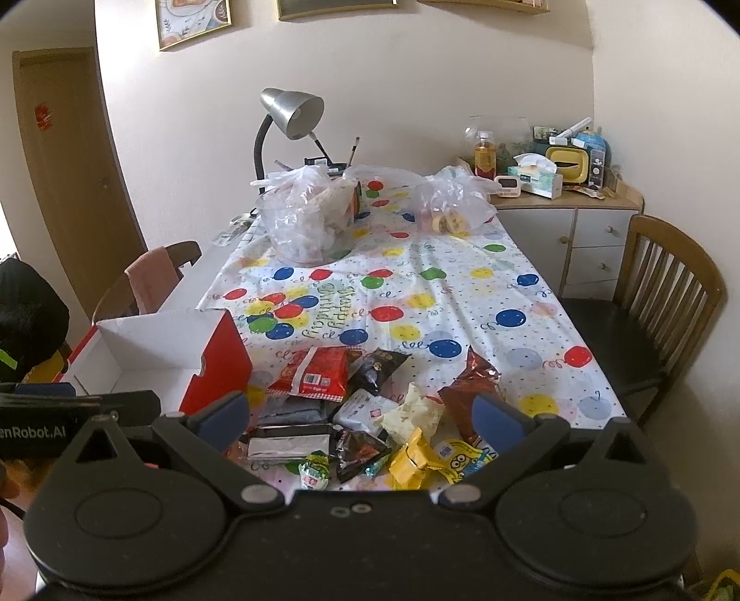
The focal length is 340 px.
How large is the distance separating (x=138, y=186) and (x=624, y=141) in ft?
5.791

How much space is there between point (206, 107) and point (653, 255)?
4.999ft

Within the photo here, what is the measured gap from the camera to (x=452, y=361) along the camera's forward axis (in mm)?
440

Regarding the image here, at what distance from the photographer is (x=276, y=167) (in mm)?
1048

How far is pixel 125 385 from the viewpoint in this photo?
18.13 inches

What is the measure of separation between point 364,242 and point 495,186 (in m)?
0.322

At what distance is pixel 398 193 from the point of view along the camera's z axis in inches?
36.95

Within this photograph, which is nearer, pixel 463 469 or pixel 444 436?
pixel 463 469

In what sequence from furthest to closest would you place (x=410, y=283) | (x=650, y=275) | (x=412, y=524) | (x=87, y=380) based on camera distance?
(x=650, y=275) → (x=410, y=283) → (x=87, y=380) → (x=412, y=524)

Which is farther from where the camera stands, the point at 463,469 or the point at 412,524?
the point at 463,469

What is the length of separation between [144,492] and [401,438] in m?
0.311

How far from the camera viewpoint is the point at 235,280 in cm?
69.2

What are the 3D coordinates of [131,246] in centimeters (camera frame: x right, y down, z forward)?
(-185.1, -54.4, 225.8)

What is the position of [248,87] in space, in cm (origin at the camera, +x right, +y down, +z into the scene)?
(-37.0, -73.0, 88.7)

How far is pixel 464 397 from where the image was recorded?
325mm

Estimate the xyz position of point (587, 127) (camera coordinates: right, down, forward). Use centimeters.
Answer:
(80.9, -67.5, 91.5)

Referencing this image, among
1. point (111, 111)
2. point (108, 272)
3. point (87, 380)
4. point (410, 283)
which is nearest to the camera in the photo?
point (87, 380)

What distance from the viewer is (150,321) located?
43.5cm

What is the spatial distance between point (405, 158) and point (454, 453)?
0.970 m

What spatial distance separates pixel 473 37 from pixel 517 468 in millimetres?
1219

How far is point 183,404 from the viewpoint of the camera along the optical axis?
29.4 centimetres

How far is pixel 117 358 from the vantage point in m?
0.474

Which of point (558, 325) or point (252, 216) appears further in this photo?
point (252, 216)
